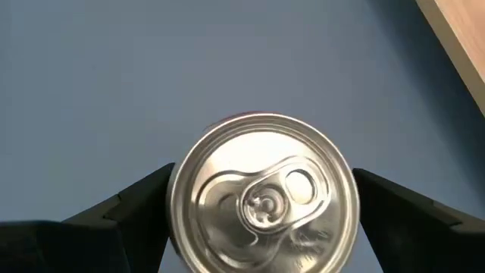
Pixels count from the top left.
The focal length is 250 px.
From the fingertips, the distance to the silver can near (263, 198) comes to 39 millimeters.
